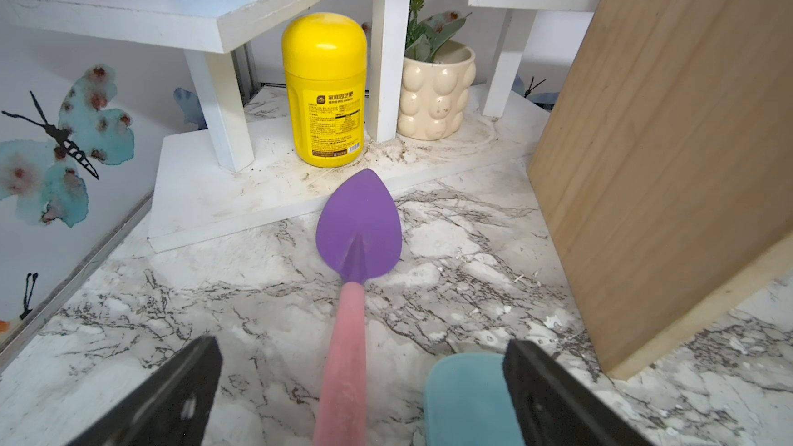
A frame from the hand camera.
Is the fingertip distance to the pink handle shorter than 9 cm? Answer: yes
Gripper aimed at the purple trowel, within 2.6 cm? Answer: no
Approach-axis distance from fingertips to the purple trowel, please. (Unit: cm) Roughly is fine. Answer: 14
